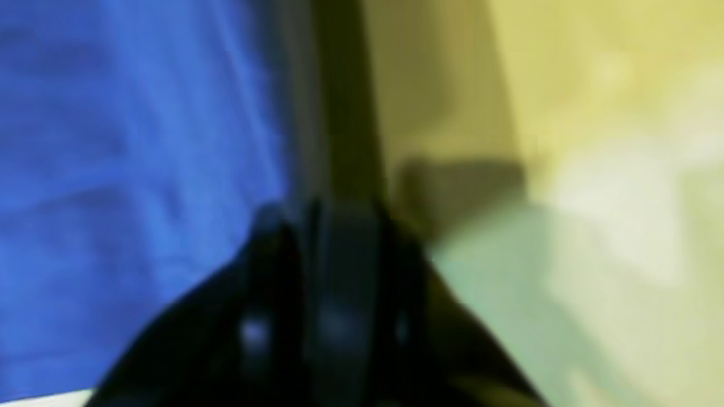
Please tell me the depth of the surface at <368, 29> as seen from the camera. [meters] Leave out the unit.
0.200

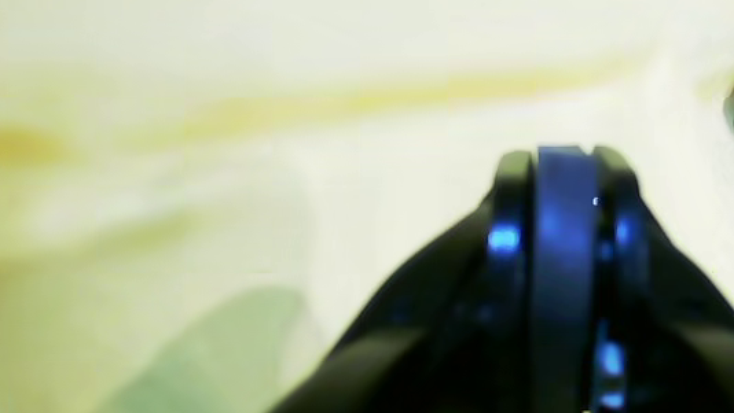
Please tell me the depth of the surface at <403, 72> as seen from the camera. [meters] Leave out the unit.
0.226

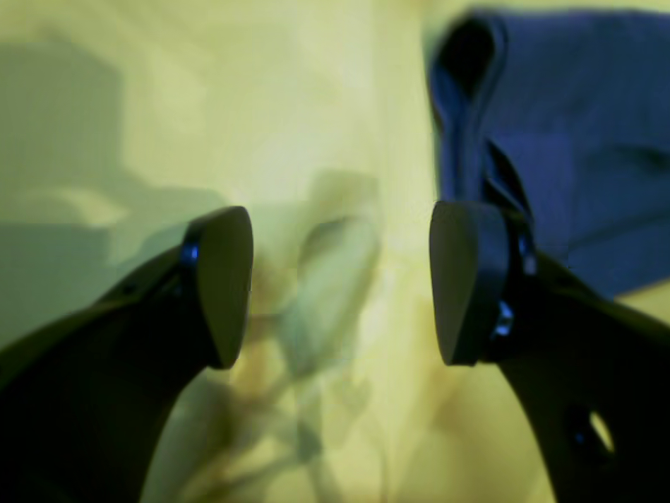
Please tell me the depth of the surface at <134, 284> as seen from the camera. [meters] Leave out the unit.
0.079

